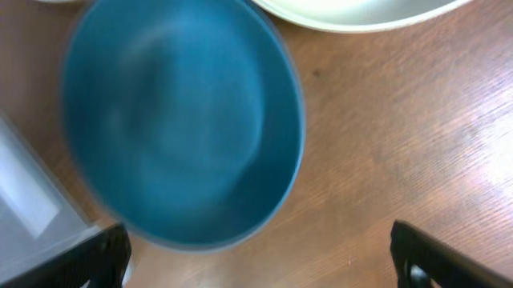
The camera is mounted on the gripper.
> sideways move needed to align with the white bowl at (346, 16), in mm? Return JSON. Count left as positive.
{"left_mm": -64}
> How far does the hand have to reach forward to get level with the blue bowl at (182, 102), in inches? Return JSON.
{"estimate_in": 5.9}
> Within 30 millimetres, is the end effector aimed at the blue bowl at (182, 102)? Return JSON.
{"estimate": false}
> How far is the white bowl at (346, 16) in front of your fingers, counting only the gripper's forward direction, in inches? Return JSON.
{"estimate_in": 5.1}
